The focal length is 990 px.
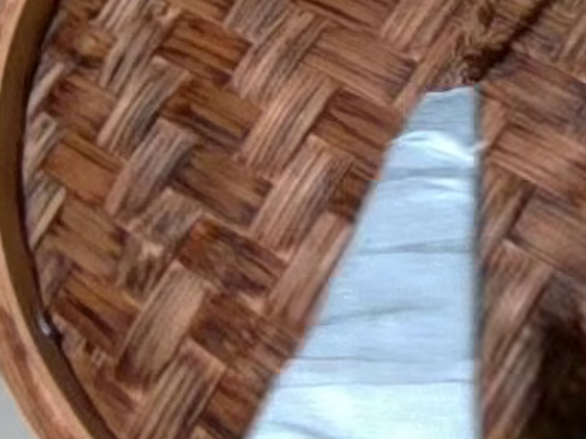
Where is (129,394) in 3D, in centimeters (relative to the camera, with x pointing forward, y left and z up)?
(21.6, 3.2, -3.6)

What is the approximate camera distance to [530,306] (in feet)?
0.635

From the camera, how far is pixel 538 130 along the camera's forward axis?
0.669 feet

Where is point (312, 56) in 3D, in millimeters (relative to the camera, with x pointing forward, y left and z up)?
(226, -5, 37)

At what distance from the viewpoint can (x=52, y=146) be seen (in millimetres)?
244

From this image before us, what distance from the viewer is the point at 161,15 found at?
0.245 metres

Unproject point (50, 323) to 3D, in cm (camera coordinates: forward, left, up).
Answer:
(22.7, 5.1, -2.2)

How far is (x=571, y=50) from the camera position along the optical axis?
0.208 m

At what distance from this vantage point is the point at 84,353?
0.223 m

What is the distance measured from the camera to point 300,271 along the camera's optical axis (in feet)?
0.694

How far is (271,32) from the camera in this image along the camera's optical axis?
23.2cm

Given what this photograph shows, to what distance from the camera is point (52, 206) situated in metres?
0.238
